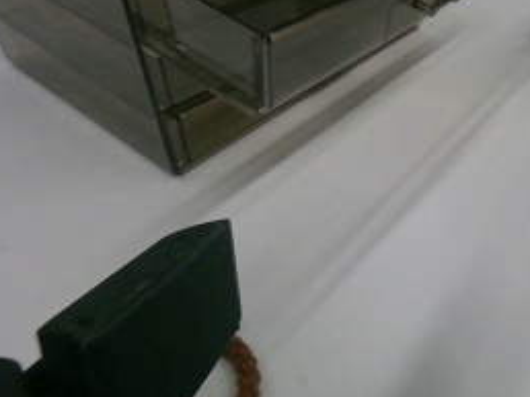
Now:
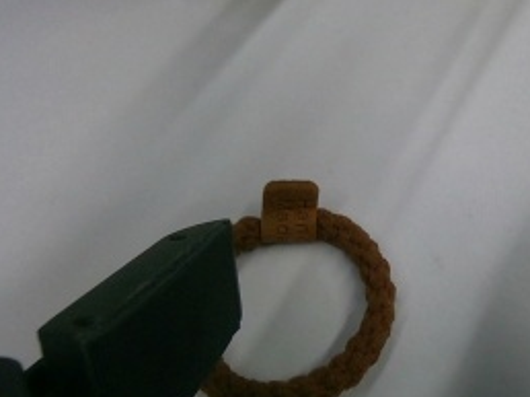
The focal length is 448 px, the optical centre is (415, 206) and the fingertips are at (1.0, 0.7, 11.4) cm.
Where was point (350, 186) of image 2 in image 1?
[251, 316]
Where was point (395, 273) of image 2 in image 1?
[265, 384]
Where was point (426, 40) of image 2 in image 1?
[336, 223]
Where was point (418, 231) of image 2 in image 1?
[293, 355]
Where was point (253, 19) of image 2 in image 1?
[218, 200]
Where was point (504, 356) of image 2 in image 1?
out of view
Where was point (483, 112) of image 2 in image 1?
[367, 276]
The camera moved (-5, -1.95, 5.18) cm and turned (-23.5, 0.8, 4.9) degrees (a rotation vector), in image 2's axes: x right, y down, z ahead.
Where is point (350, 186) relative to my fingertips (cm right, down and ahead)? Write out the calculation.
Same point in image 1: (251, 316)
Lens distortion: small
With the camera's turn undone = (251, 316) rotated by (23.5, -0.8, -4.9) degrees = (249, 143)
Disparity in x = 249 - 350 = -101 px
Pixels from centre = 249 - 415 = -166 px
Depth = (focal length × move right - pixels from centre × move ahead) / disparity = (448 × (-5) - (-166) × 5.18) / (-101) = (-2240 - (-859.88)) / (-101) = -1380.12 / (-101) = 13.7 cm
Right of the camera = (x - centre x) × depth / focal length = (350 - 415) × 13.7 / 448 = -2.0 cm
Down from the camera = (y - centre y) × depth / focal length = (186 - 206) × 13.7 / 448 = -0.6 cm
Offset = (right, down, depth) - fingertips = (-2.0, -0.6, 13.7) - (1.0, 0.7, 11.4) = (-3.0, -1.3, 2.3) cm
Between the fingers? no
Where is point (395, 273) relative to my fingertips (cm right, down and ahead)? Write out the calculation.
Same point in image 1: (265, 384)
Lens distortion: small
With the camera's turn undone = (265, 384) rotated by (23.5, -0.8, -4.9) degrees = (277, 204)
Disparity in x = 277 - 395 = -118 px
Pixels from centre = 277 - 415 = -138 px
Depth = (focal length × move right - pixels from centre × move ahead) / disparity = (448 × (-5) - (-138) × 5.18) / (-118) = (-2240 - (-714.84)) / (-118) = -1525.16 / (-118) = 12.9 cm
Right of the camera = (x - centre x) × depth / focal length = (395 - 415) × 12.9 / 448 = -0.6 cm
Down from the camera = (y - centre y) × depth / focal length = (273 - 206) × 12.9 / 448 = 1.9 cm
Offset = (right, down, depth) - fingertips = (-0.6, 1.9, 12.9) - (1.0, 0.7, 11.4) = (-1.6, 1.2, 1.5) cm
Between the fingers? maybe
